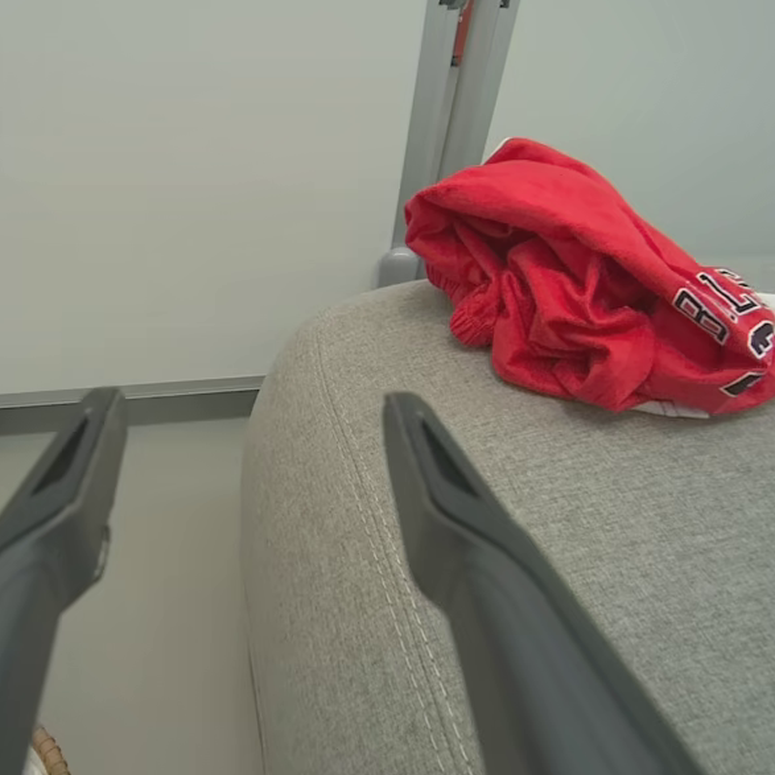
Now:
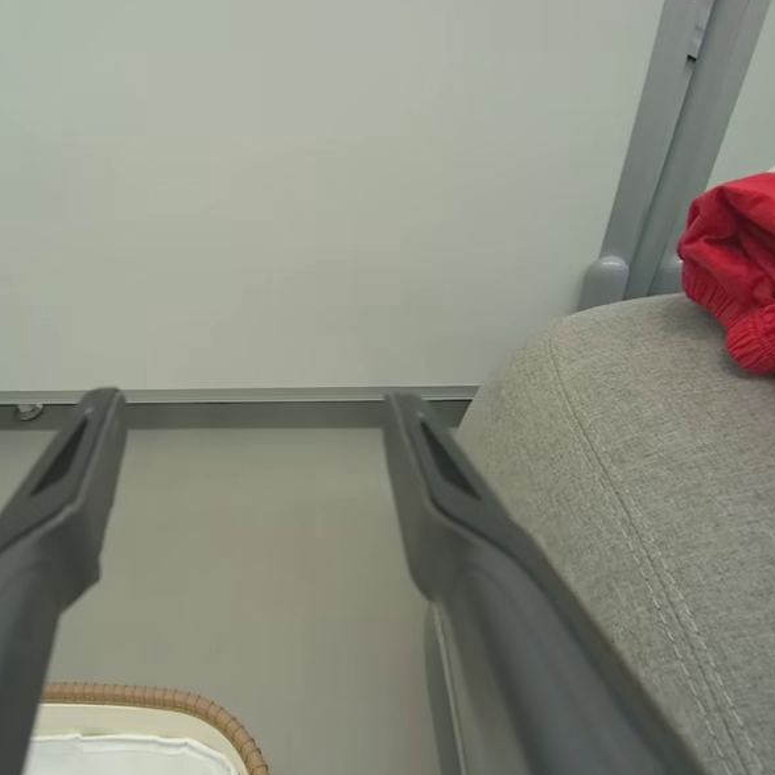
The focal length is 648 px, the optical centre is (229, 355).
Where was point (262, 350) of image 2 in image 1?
[83, 349]
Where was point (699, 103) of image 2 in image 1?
[463, 106]
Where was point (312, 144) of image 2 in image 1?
[114, 141]
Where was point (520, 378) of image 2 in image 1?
[292, 361]
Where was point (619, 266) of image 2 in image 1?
[407, 255]
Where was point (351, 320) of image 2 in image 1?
[170, 315]
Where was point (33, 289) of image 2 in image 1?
out of view
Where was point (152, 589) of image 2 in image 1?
out of view
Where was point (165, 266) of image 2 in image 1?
out of view
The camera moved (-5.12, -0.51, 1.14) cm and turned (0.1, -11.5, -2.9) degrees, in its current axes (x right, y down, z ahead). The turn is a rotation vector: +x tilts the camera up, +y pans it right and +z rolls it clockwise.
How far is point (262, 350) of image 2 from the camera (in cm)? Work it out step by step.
Same point in image 1: (83, 349)
Lens distortion: small
With the camera's turn undone = (83, 349) rotated by (-0.1, 11.5, 2.9) degrees = (216, 346)
Shift in x = 216 − 262 = -46 px
Pixels from centre = 216 − 229 = -13 px
Depth = (focal length × move right − pixels from centre × move ahead) ÷ shift = (648 × (-5.12) − (-13) × 1.14) ÷ (-46) = (-3317.76 − (-14.82)) ÷ (-46) = -3302.94 ÷ (-46) = 71.8 cm
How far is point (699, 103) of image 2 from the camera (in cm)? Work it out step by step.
Same point in image 1: (463, 106)
Lens distortion: too large to triangulate
Depth ≈ 54.1 cm
